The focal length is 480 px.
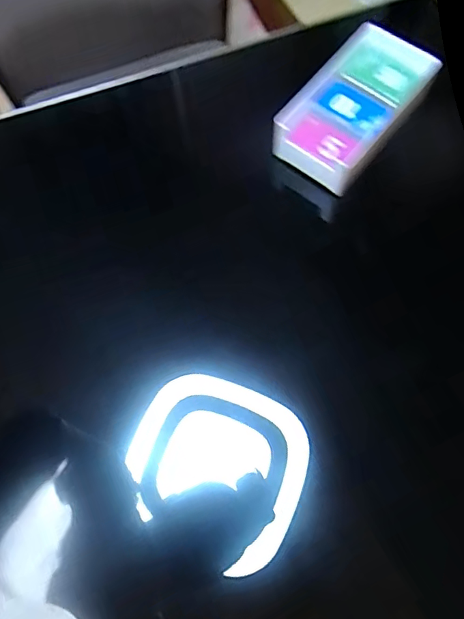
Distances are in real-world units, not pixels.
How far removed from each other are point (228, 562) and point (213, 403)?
0.90 meters

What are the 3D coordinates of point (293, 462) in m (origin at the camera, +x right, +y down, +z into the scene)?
(0.236, 0.589, 1.850)

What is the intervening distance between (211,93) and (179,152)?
10.8cm

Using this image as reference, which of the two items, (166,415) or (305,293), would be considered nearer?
(305,293)

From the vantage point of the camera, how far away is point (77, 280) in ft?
2.54

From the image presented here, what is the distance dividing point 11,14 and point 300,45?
2.614 feet

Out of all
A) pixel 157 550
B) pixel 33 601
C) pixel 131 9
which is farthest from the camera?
pixel 131 9

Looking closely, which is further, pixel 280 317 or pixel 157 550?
pixel 157 550

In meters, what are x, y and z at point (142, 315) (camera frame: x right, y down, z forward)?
(-0.157, 0.011, 0.839)

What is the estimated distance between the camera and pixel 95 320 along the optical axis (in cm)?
80.1

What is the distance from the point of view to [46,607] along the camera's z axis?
435mm

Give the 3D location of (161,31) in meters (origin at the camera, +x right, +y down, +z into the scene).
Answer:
(-0.181, -0.710, 1.226)

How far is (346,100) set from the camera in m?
0.60

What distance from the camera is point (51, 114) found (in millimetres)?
658

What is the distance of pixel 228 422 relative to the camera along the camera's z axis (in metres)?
1.90

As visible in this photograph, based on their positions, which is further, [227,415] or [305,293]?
[227,415]

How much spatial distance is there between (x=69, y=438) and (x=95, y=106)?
1.705ft

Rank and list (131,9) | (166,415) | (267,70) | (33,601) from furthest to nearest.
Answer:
(166,415)
(131,9)
(267,70)
(33,601)

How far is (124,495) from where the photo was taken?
0.91 metres

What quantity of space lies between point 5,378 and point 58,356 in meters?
0.13

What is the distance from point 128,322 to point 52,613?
0.47 meters

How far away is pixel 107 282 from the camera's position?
31.34 inches

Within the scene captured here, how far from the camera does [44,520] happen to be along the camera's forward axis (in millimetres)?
463
